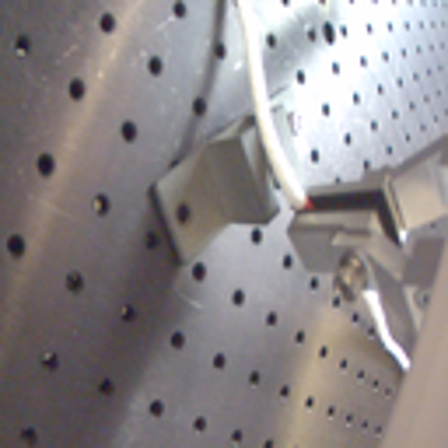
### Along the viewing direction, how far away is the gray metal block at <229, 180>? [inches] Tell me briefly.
The distance from the camera to the gray metal block at <229, 180> is 6.0 in.

